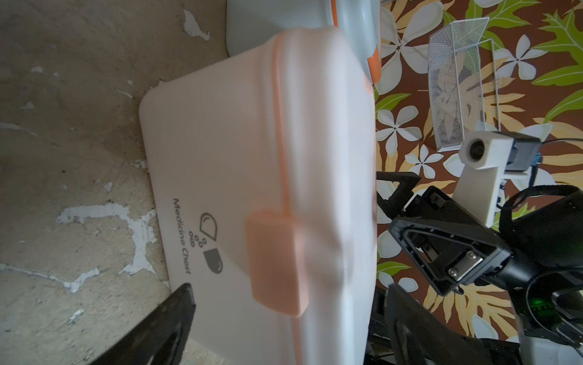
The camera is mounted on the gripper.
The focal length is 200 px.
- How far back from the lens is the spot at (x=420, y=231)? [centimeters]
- ~17.6 centimeters
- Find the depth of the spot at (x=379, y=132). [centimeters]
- ~68.2 centimeters
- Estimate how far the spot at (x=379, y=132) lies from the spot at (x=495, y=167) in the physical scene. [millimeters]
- ~523 millimeters
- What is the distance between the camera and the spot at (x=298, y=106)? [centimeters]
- ~8.1 centimeters
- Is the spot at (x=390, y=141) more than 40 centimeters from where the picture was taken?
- yes
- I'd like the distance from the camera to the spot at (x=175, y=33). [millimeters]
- ~184 millimeters
